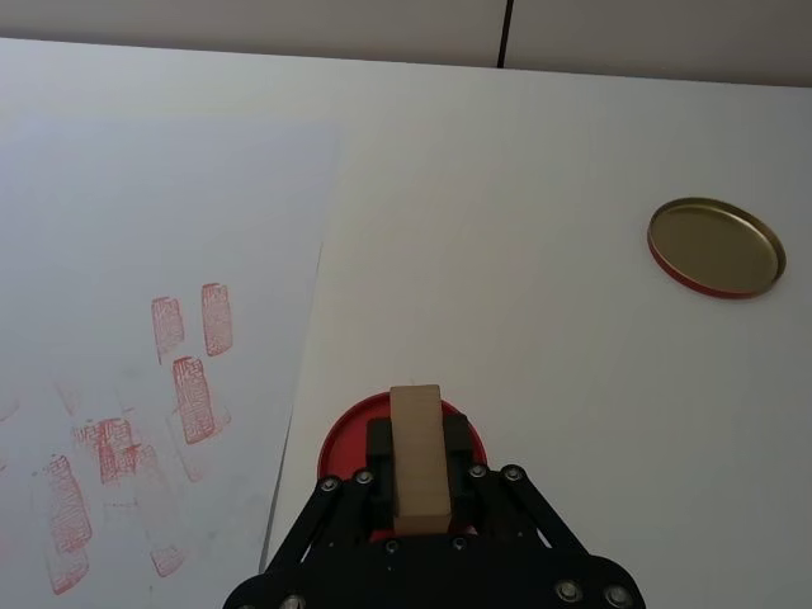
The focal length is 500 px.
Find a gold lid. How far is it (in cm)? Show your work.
Pixel: (713, 248)
Edges: (653, 217), (778, 280)
Apparent span = √((778 − 653)² + (280 − 217)²) = 140 px
Physical span ≈ 6.5 cm
Distance = focal length × physical span ÷ apparent span = 500 × 6.5 ÷ 140 = 23.2 cm
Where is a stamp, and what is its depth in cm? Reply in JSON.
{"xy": [416, 462], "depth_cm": 15.9}
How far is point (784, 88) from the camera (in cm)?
30.0
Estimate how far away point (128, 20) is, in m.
0.351
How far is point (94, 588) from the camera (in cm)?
18.0
